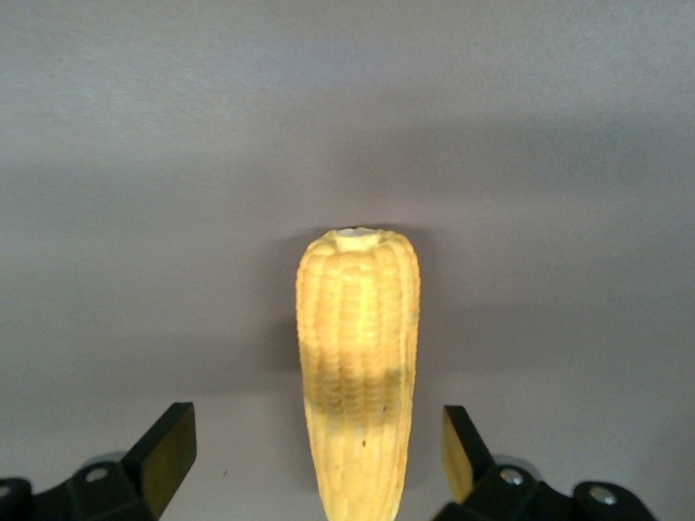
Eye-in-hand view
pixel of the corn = (358, 347)
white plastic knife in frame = false
